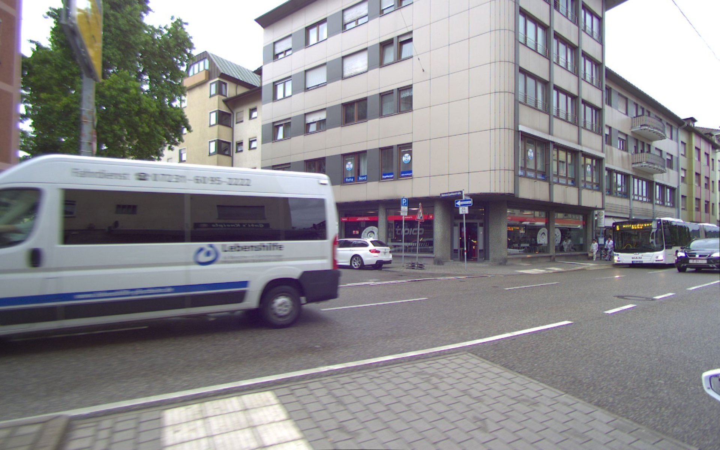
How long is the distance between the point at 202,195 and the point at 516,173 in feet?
56.5

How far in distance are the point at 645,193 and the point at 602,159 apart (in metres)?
10.8

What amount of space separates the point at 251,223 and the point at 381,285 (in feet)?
18.9

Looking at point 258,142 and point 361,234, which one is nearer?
point 361,234

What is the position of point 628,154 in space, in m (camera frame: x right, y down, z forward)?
(22.96, -6.11, 31.90)

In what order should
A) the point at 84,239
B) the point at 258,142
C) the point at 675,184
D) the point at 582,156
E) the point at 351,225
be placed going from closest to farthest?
the point at 84,239
the point at 351,225
the point at 582,156
the point at 258,142
the point at 675,184

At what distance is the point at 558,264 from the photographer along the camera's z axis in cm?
1975

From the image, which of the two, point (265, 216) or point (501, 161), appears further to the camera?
point (501, 161)

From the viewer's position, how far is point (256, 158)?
3404 centimetres

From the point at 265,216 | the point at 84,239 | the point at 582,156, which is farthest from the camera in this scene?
the point at 582,156

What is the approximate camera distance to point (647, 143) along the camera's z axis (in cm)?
3507

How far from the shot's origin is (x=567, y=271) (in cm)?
1600

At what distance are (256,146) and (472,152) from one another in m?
21.6

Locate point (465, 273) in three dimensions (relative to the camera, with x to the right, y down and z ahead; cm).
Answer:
(404, 172, 1450)

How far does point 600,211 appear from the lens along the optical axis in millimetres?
26921

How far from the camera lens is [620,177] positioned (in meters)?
31.9

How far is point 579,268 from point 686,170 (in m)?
37.9

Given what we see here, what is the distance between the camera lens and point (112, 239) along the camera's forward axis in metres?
4.73

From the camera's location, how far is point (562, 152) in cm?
2378

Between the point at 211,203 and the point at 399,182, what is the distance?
55.8 feet

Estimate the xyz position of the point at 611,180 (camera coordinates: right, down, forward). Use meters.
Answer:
(19.93, -3.65, 29.61)

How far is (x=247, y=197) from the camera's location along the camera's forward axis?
5.64 metres

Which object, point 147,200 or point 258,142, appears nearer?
point 147,200
